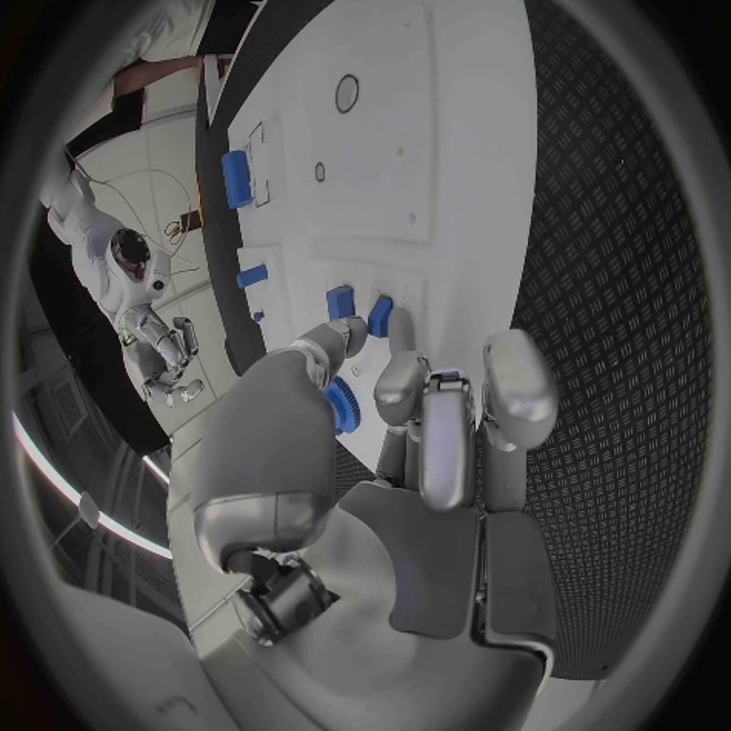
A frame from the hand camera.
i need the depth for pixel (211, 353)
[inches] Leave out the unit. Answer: 58.5
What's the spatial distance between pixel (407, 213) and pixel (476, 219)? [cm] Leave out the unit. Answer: 3.7
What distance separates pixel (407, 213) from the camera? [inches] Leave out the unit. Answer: 3.9
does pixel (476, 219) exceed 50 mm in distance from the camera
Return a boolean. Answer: True
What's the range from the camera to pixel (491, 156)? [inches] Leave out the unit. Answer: 2.5
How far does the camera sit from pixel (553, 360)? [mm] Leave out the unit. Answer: 84
